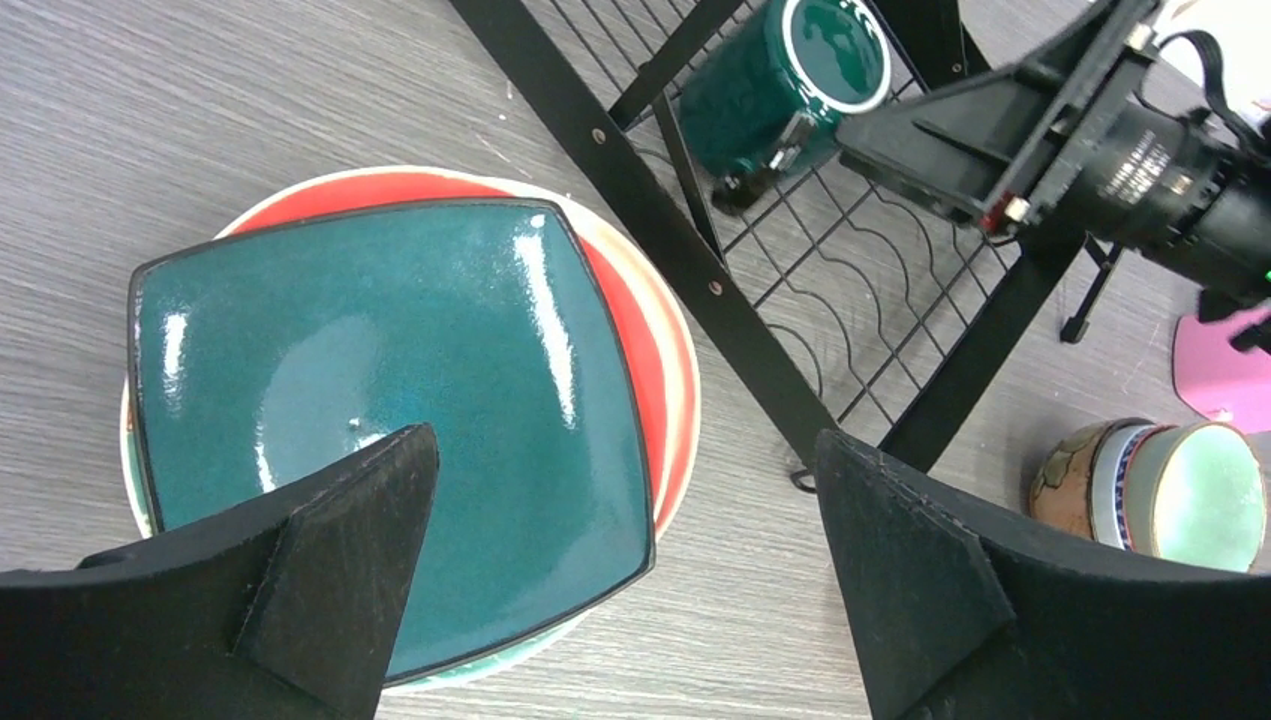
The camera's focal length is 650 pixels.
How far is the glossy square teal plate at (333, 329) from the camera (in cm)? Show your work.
Real size: about 18.6 cm
Edge pixels: (147, 494), (631, 393)
Size in pixels = sqrt((631 - 147)^2 + (494 - 393)^2) = 494 px
Depth = focal length * real size / size in pixels = 650 * 18.6 / 494 = 24.5 cm
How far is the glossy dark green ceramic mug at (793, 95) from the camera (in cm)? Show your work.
Real size: about 7.2 cm
Edge pixels: (736, 33), (832, 138)
Size in pixels = sqrt((832 - 736)^2 + (138 - 33)^2) = 142 px
Depth = focal length * real size / size in pixels = 650 * 7.2 / 142 = 33.0 cm
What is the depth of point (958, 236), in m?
0.505
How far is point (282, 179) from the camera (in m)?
0.309
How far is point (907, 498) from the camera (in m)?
0.099
